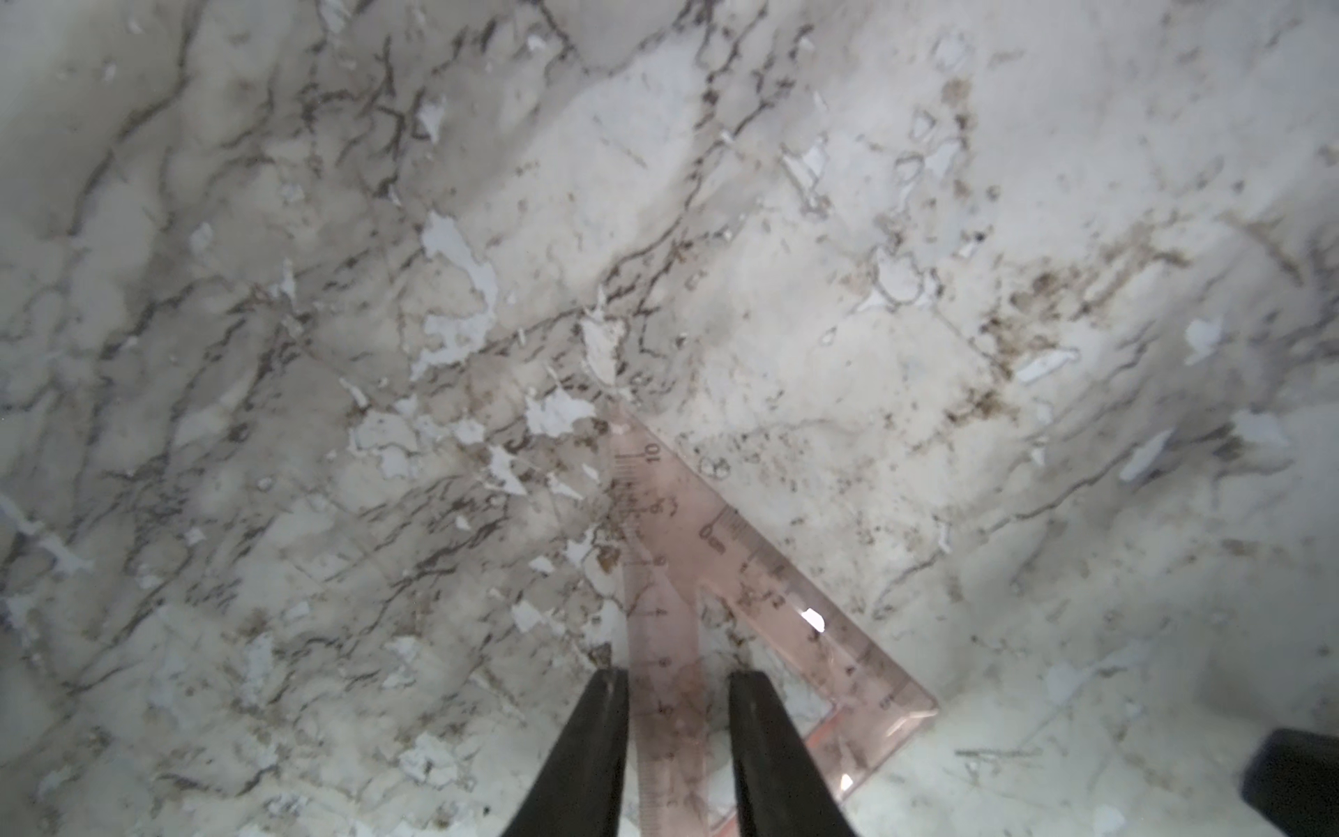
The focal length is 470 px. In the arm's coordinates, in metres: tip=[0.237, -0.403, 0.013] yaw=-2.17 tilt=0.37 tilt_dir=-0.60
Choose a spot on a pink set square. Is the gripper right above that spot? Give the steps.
Pink set square: pixel (653, 508)
Spot straight below the gripper: (675, 687)
Offset right in the picture ≈ -0.005 m
Offset up in the picture ≈ 0.035 m
Picture right, in the arm's axes = (cos(yaw), sin(yaw)) = (cos(-2.17), sin(-2.17)) = (-0.564, -0.826)
Picture up, in the arm's axes = (-sin(yaw), cos(yaw)) = (0.826, -0.564)
Move = offset right · picture right + offset up · picture up = -0.005 · (-0.564, -0.826) + 0.035 · (0.826, -0.564) = (0.032, -0.016) m
New position = tip + move = (0.237, -0.403) + (0.032, -0.016) = (0.269, -0.419) m
Length of the move = √(0.032² + (-0.016)²) = 0.036 m
Lined up (within 0.02 m)? 0.036 ≥ 0.02, so no
